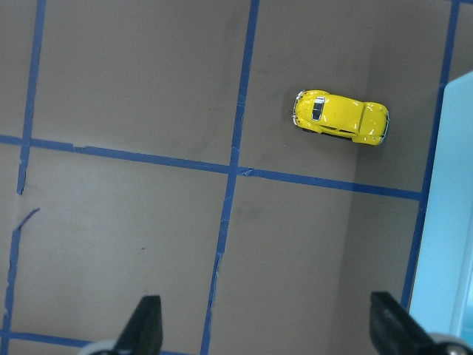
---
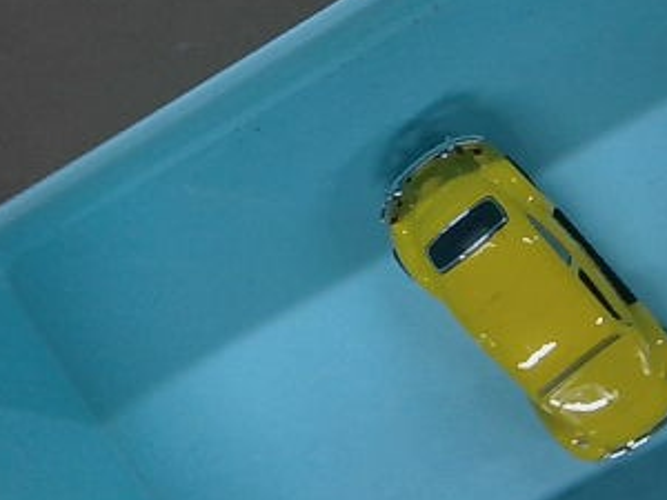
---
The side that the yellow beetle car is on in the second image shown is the right.
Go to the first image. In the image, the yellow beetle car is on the right.
